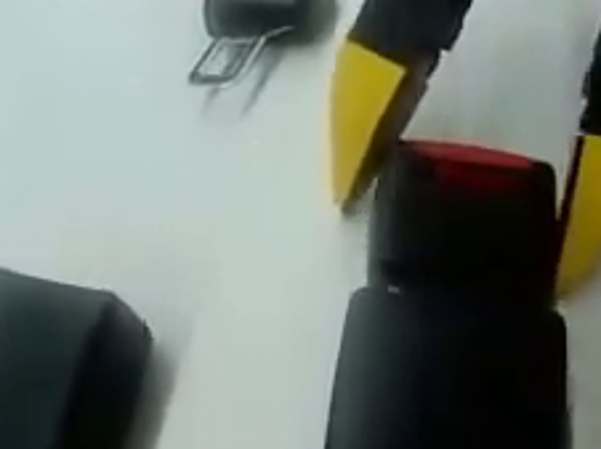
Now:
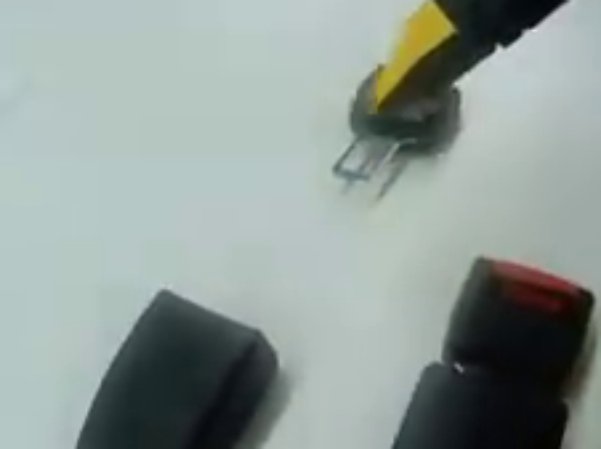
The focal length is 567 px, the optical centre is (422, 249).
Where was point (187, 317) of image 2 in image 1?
[22, 295]
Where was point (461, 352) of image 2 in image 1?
[393, 267]
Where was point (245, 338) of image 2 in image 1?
[97, 306]
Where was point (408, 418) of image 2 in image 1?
[339, 370]
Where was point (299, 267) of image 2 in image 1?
[164, 201]
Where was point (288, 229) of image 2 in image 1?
[146, 160]
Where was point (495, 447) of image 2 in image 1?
[474, 387]
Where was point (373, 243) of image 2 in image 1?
[252, 155]
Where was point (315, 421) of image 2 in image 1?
[215, 397]
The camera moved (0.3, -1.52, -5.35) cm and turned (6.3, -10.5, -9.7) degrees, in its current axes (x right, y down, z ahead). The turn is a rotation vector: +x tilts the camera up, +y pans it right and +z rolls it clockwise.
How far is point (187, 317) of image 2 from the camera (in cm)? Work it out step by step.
Same point in image 1: (22, 295)
Lens distortion: too large to triangulate
Estimated depth ≈ 18.9 cm
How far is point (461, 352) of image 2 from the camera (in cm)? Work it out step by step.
Same point in image 1: (393, 267)
Lens distortion: small
Corrected for the turn = (393, 267) rotated by (-6.3, 10.5, 9.7) degrees = (489, 334)
Disparity in x = 489 − 461 = 28 px
Pixels from centre = 489 − 422 = 67 px
Depth = (focal length × move right − pixels from centre × move ahead) / disparity = (567 × 0.3 − 67 × (-5.35)) / 28 = (170.1 − (-358.45)) / 28 = 528.55 / 28 = 18.9 cm
